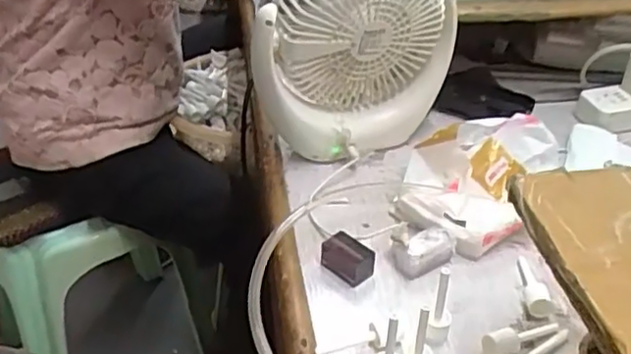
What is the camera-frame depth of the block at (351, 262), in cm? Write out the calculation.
Opposite edges: (324, 240), (371, 276)
Actual size parallel to the image plane ≈ 4.7 cm
Apparent size = √((371 − 324)² + (276 − 240)²) = 59 px
Focal length ≈ 650 px
Depth = focal length × actual size ÷ apparent size = 650 × 4.7 ÷ 59 = 51.8 cm
